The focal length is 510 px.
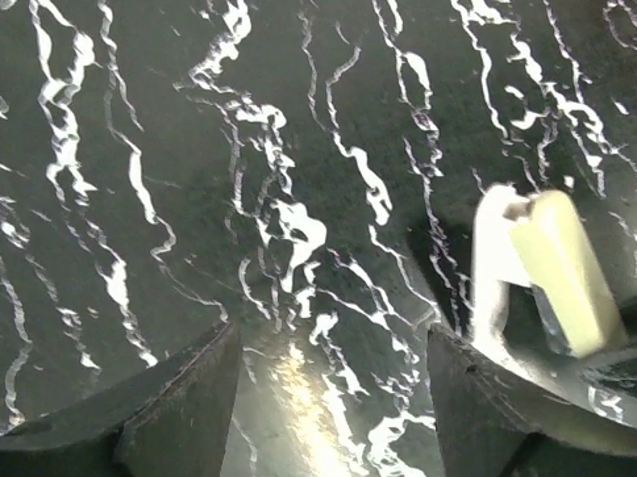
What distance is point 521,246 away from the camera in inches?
8.93

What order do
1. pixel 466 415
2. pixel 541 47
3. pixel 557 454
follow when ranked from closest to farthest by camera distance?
pixel 557 454
pixel 466 415
pixel 541 47

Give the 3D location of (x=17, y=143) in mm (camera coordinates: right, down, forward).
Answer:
(-203, -63, 355)

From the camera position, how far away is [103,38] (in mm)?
360

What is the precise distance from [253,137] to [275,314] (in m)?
0.117

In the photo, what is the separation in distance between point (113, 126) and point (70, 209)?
0.204 feet

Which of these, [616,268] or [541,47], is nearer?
[616,268]

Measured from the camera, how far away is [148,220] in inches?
13.45

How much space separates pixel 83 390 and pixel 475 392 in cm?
30.5

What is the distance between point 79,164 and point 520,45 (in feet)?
0.992

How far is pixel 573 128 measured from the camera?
1.079 feet

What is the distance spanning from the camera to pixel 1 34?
0.366 meters

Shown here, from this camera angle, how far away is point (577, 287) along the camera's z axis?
8.91 inches

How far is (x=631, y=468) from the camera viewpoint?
45 mm

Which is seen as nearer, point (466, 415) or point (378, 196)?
point (466, 415)

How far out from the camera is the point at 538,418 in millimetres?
78

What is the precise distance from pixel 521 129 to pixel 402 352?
164mm

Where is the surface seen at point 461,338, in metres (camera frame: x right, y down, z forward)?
(0.090, 0.063, 0.318)

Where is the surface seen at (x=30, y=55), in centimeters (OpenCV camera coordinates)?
(-19.6, -12.4, 36.2)

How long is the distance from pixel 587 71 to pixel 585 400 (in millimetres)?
212

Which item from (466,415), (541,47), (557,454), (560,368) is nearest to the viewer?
(557,454)

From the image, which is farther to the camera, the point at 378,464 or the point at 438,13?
the point at 438,13

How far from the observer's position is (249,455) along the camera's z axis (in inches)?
12.49
